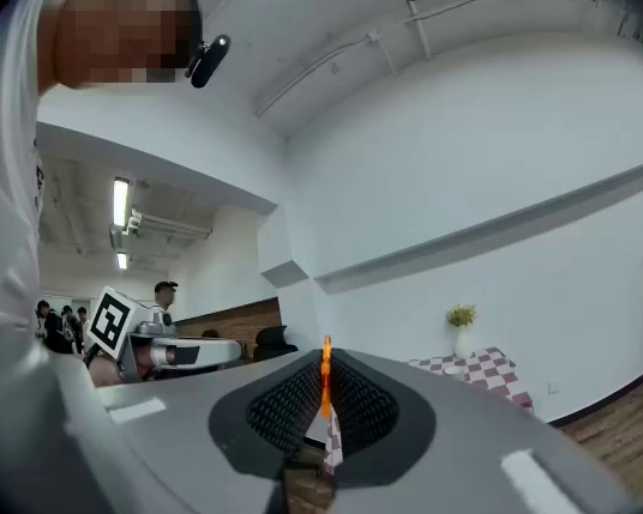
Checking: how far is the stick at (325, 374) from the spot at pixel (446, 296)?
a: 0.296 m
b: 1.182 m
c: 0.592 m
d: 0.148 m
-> b
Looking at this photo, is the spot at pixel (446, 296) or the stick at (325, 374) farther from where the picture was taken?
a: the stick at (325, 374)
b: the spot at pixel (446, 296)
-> b
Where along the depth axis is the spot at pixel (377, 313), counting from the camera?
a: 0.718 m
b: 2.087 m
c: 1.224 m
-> c
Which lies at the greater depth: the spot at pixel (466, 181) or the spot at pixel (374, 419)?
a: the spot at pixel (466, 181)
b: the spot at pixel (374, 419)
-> a
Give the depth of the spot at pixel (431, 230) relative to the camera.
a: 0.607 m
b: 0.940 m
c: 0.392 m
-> b
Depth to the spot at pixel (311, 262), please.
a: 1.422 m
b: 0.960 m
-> a
